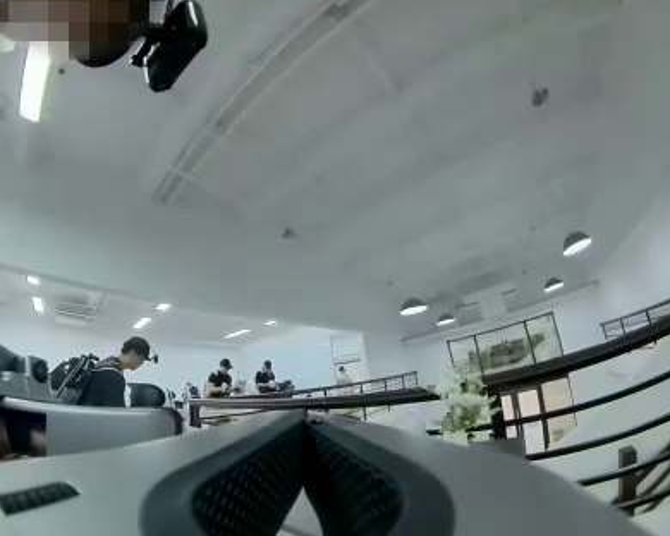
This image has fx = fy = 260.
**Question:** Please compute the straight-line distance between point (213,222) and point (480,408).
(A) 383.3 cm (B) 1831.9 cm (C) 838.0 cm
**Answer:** A

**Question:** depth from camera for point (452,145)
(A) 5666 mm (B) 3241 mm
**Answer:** B

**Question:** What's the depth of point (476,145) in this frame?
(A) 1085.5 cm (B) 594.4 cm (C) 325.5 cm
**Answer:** C

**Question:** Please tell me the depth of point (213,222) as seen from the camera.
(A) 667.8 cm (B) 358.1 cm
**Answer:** B

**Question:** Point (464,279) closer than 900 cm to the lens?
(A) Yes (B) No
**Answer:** A

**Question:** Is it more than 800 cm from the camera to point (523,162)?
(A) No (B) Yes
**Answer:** A

